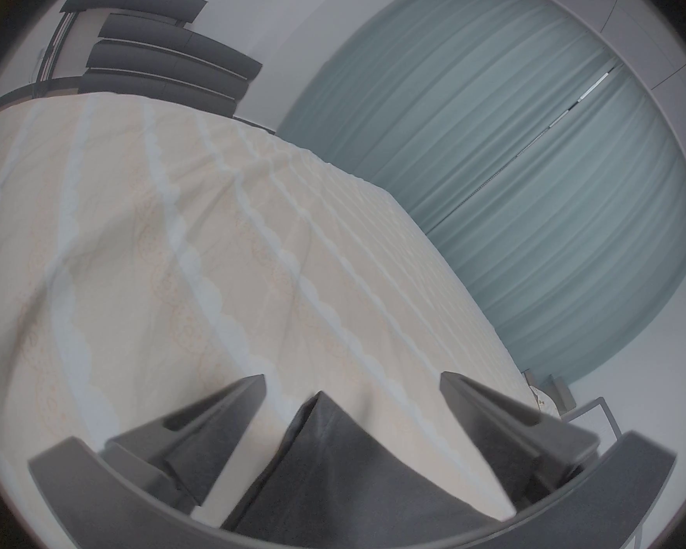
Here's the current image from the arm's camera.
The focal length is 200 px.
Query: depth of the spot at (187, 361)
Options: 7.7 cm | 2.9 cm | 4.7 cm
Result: 7.7 cm
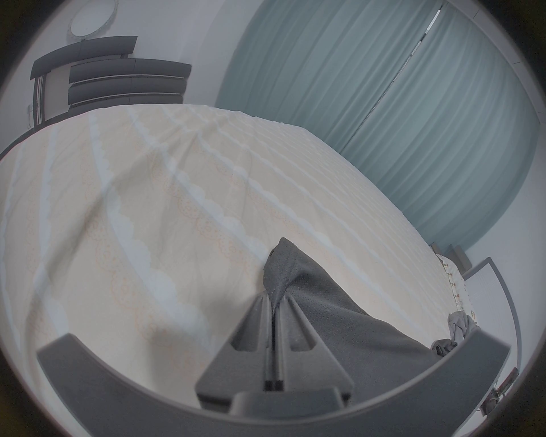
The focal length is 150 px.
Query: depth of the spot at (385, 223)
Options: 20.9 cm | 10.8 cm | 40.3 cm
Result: 40.3 cm
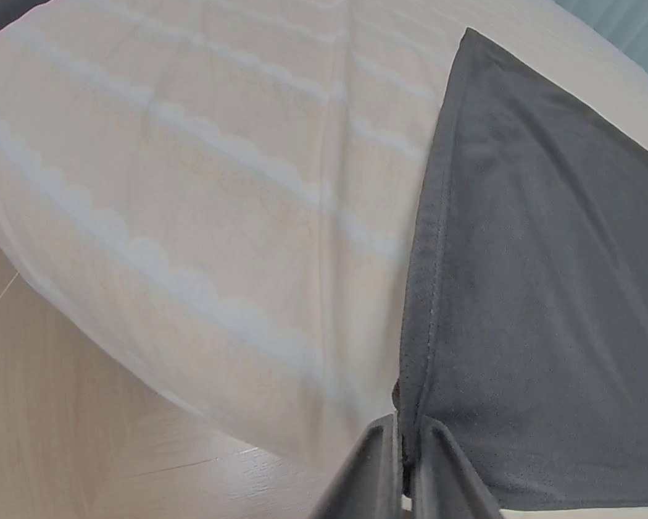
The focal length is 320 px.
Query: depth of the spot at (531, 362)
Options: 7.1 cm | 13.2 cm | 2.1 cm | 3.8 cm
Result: 13.2 cm
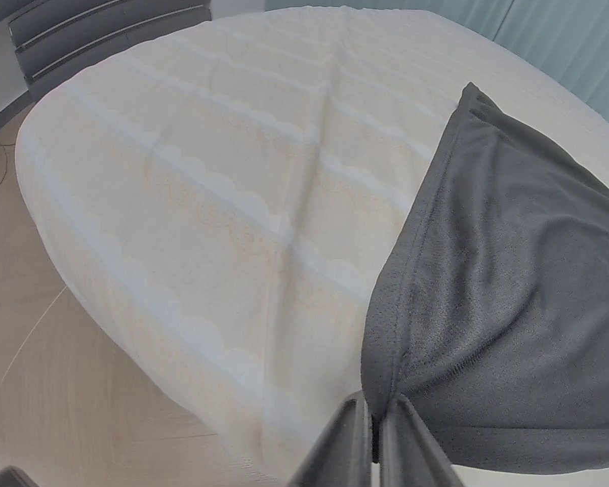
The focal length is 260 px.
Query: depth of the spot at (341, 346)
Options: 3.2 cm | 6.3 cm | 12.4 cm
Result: 12.4 cm
